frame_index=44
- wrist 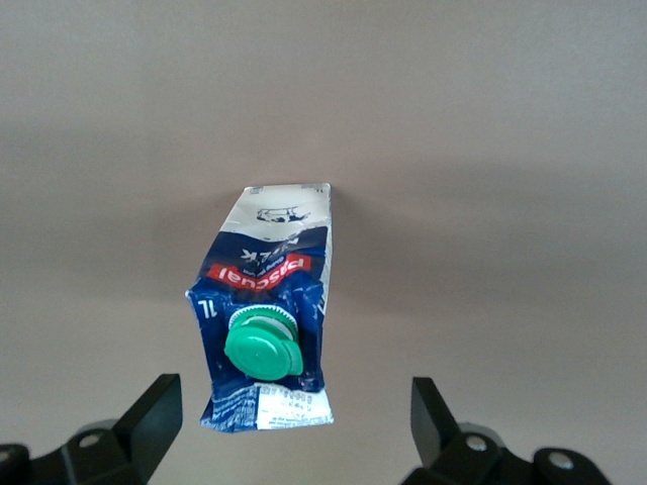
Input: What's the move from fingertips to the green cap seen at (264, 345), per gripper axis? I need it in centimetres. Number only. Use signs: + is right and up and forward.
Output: [-1.5, +1.8, +0.0]
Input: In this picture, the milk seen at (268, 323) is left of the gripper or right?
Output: left
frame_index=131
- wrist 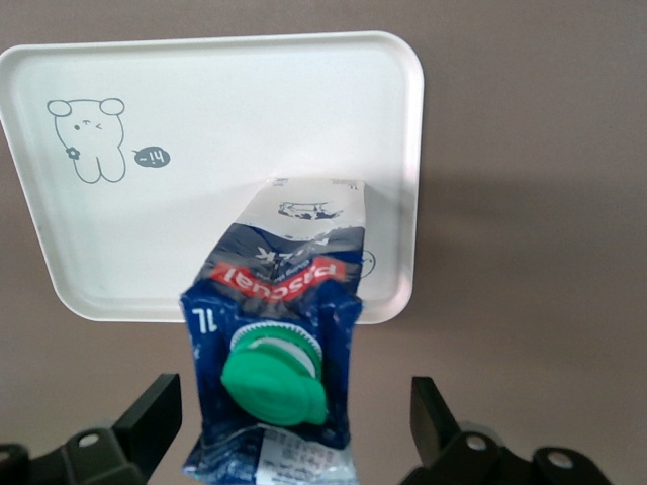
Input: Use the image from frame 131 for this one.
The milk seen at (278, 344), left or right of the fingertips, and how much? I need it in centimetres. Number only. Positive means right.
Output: -0.5
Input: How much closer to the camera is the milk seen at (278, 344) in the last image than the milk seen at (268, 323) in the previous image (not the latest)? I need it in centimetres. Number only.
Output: 3.8
